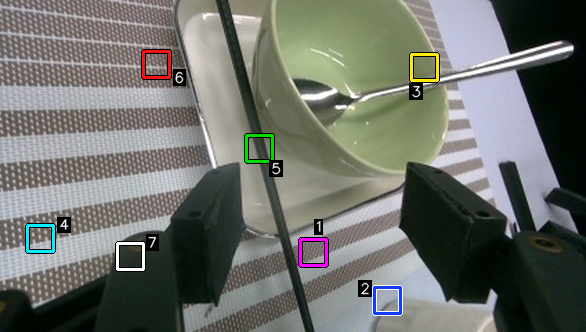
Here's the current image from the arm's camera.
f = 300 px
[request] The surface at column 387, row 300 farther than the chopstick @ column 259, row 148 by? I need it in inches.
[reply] 2.1
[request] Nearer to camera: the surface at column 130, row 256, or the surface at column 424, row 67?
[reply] surface at column 130, row 256
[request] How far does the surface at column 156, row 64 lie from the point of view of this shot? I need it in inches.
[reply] 6.4
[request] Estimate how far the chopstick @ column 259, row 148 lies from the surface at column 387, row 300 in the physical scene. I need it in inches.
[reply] 5.7
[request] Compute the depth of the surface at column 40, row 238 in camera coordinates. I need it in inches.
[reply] 4.8
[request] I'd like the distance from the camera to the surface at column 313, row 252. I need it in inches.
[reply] 7.4
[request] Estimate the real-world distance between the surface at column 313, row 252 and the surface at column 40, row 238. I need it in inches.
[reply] 5.3
